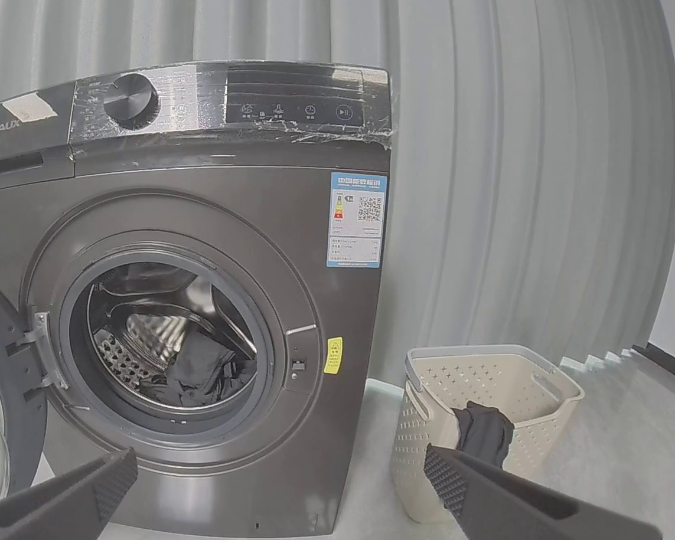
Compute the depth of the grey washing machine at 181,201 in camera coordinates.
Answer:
The grey washing machine at 181,201 sits 0.322 m from the camera.
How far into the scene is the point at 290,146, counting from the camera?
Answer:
The camera is separated from the point at 290,146 by 0.326 m.
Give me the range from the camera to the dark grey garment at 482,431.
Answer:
Seen from the camera, the dark grey garment at 482,431 lies at a depth of 0.469 m.
